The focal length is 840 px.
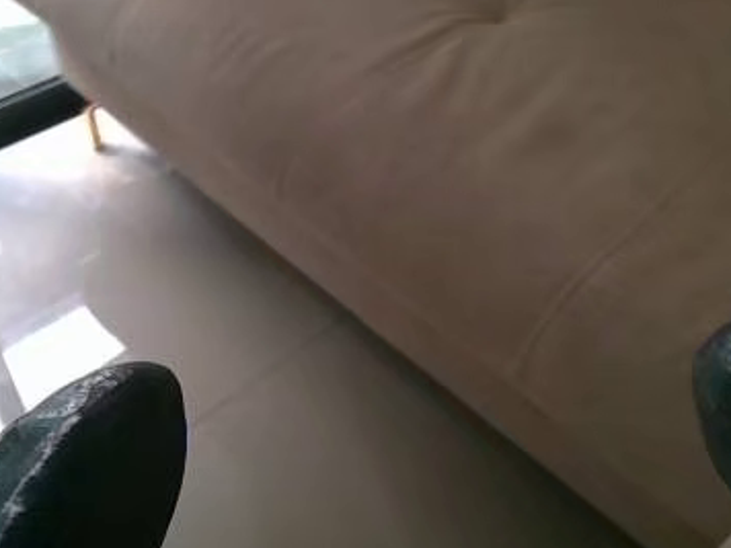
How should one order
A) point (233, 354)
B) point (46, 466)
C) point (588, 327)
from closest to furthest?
point (46, 466), point (588, 327), point (233, 354)

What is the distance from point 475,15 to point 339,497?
0.525 metres

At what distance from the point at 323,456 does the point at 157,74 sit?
43.9cm

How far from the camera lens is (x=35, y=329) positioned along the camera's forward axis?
1.005 m

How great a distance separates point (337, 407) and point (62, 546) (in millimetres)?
882

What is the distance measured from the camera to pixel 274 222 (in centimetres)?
85.4

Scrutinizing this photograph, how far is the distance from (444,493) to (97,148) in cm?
73.5

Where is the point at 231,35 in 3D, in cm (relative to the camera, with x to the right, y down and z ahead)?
(-13.7, -24.4, 86.9)

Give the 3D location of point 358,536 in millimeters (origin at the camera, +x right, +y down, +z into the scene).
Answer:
(-6, 267, 847)

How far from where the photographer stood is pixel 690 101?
826 mm

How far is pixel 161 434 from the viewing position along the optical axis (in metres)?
0.095

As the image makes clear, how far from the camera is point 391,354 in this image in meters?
1.002

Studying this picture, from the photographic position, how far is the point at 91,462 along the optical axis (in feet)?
0.250

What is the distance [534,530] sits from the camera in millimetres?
862

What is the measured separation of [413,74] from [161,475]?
30.44 inches

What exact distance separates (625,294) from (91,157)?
2.840ft

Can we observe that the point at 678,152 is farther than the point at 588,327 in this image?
Yes

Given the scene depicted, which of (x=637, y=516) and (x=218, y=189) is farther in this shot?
(x=218, y=189)

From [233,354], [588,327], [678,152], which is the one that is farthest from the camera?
[233,354]

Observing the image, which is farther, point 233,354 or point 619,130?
point 233,354

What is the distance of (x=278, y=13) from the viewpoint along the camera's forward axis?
885 mm

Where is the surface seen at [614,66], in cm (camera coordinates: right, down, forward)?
(25.3, -20.9, 85.0)

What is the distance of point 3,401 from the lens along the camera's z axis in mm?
935
